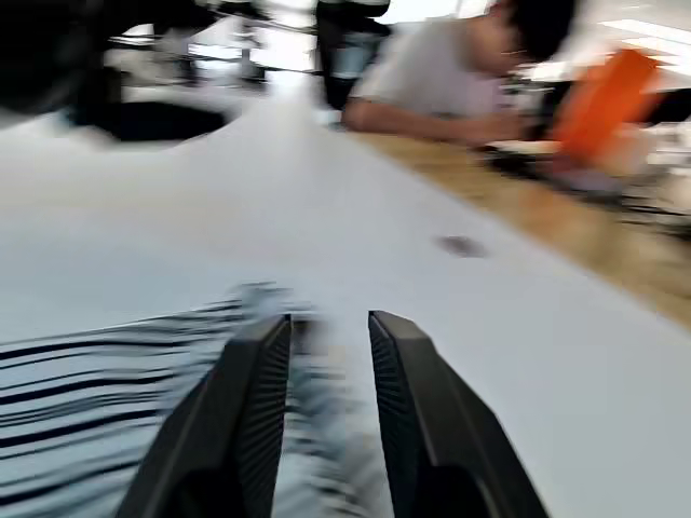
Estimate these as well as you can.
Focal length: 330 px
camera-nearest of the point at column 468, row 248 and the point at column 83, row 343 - The point at column 83, row 343.
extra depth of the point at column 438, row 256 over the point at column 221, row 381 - 29 centimeters.
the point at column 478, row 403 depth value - 6 centimeters.
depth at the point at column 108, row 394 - 18 centimeters.
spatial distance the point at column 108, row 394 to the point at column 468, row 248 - 35 centimeters.
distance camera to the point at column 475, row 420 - 6 centimeters.
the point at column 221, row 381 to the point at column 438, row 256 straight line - 32 centimeters.
